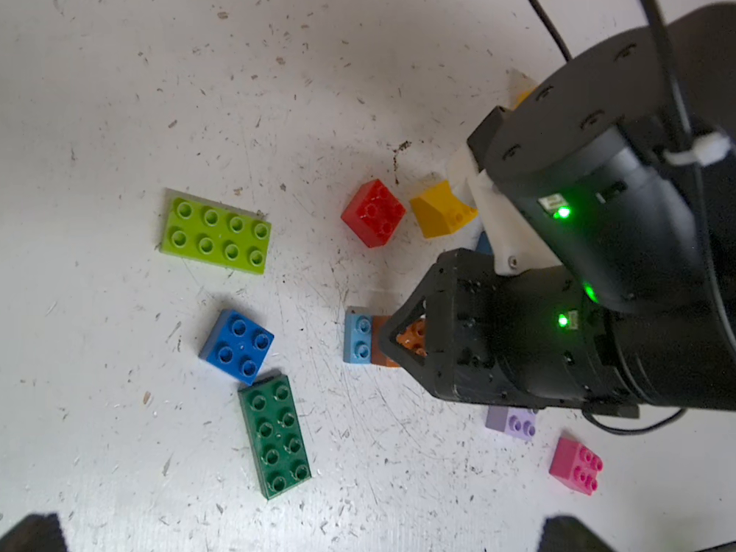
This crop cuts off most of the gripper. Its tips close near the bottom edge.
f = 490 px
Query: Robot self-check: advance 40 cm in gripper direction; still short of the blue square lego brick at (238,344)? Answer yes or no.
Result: no
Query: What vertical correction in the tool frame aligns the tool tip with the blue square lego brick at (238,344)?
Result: Move the gripper 8.0 cm down.
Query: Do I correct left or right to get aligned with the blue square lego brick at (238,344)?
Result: Left, that's it.
